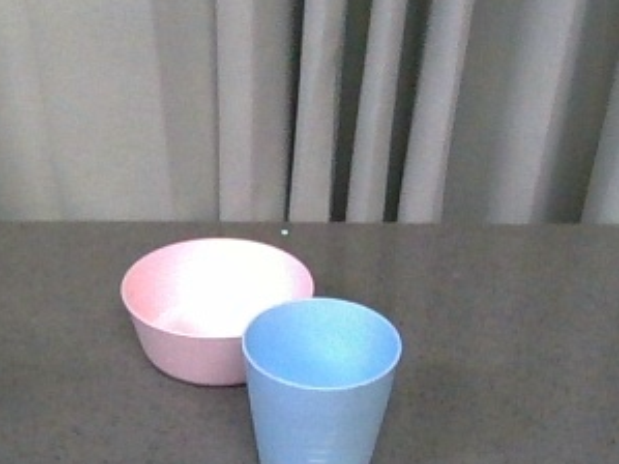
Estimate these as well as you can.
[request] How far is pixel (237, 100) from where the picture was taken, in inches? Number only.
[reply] 26
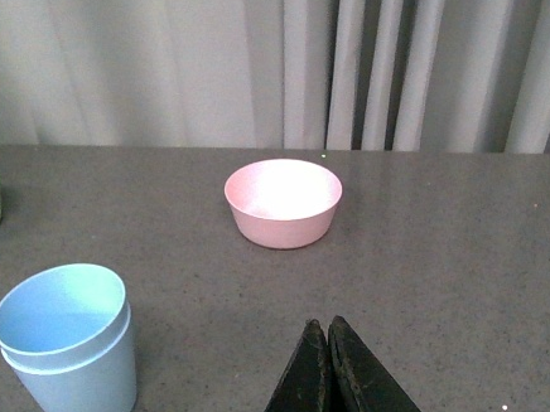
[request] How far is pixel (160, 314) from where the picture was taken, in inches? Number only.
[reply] 17
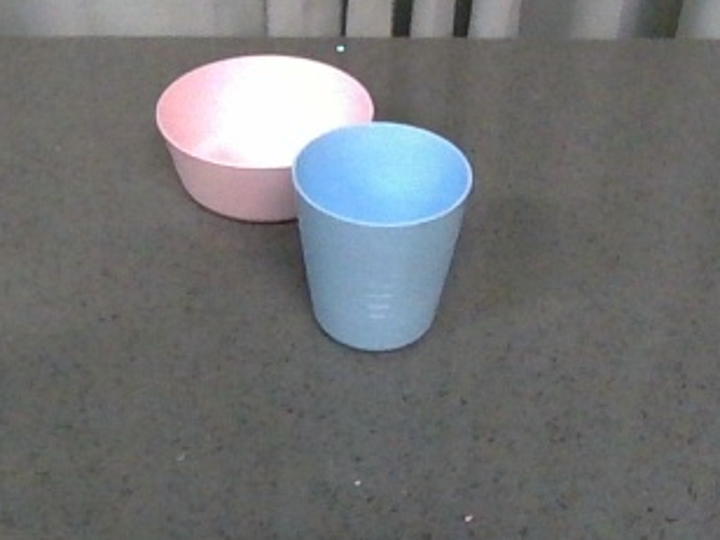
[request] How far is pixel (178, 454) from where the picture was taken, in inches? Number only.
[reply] 15
